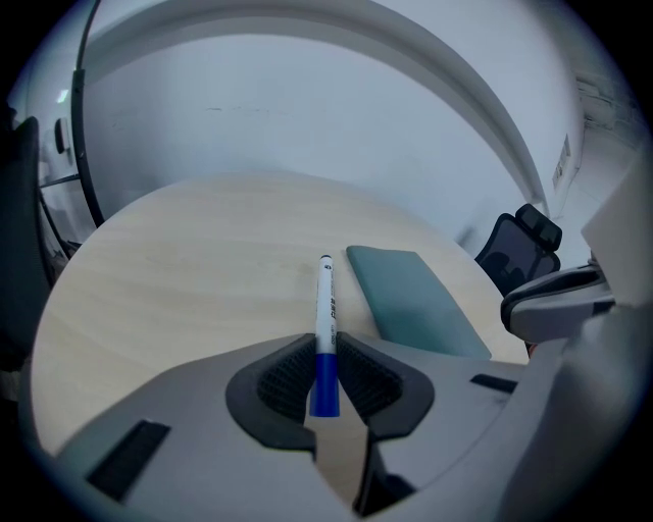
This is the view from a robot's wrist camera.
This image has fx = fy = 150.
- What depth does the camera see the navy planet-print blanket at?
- I don't see any navy planet-print blanket in this image.
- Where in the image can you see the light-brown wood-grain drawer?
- I don't see the light-brown wood-grain drawer anywhere in the frame.
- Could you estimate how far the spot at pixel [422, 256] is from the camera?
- around 30.1 centimetres
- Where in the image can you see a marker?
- [324, 306]
